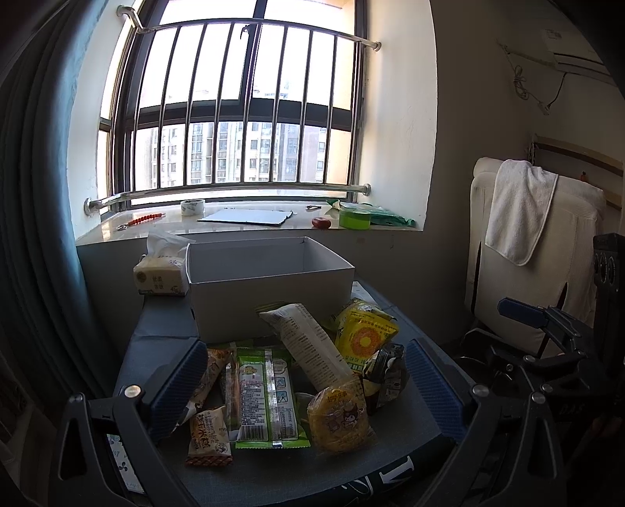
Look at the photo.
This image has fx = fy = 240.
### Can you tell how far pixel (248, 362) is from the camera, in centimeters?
29.7 cm

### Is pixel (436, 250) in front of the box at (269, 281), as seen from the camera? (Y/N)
N

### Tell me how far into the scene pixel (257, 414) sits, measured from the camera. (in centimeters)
23.3 cm

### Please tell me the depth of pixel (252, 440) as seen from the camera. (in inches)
8.2 in

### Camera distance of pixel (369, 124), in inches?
41.0 in

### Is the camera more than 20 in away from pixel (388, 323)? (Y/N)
N

